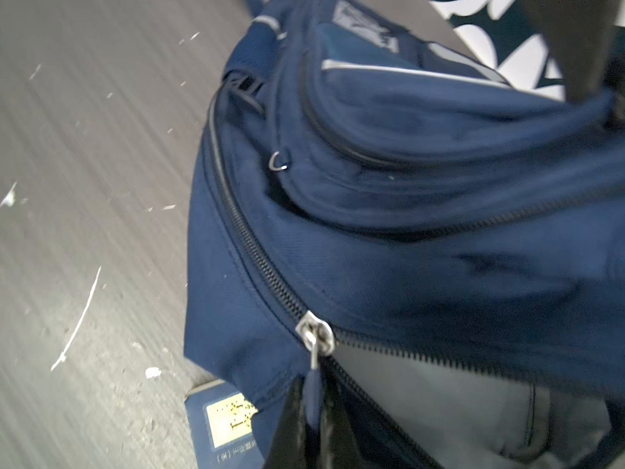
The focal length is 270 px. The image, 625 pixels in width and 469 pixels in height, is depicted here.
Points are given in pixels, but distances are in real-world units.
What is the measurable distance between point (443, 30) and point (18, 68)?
565mm

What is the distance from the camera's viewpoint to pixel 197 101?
0.302 metres

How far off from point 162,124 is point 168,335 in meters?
0.201

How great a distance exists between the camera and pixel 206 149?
163 mm

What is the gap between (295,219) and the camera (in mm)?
138

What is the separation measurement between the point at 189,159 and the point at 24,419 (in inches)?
9.31

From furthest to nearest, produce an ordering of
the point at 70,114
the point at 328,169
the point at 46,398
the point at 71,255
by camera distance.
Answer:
the point at 70,114 > the point at 71,255 > the point at 46,398 > the point at 328,169

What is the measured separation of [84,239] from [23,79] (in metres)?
0.171

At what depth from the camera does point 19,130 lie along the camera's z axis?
254mm

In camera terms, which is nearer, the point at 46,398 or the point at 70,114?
the point at 46,398

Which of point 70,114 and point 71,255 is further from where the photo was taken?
point 70,114

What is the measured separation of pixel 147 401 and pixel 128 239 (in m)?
0.132

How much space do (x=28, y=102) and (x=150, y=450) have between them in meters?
0.322

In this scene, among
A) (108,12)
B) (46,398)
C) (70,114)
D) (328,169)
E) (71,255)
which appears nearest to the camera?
(328,169)

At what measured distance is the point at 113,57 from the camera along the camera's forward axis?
294mm

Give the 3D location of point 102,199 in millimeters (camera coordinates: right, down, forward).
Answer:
(-197, -31, 253)

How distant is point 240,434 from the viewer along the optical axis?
8.78 inches

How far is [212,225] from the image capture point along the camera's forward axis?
153 millimetres

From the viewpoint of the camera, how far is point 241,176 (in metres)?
0.153

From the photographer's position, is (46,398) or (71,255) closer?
(46,398)

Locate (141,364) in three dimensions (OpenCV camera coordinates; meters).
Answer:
(-0.143, 0.102, 0.225)

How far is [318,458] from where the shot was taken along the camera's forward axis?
0.063m

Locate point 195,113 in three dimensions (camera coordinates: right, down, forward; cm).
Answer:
(-12.9, -12.5, 29.7)
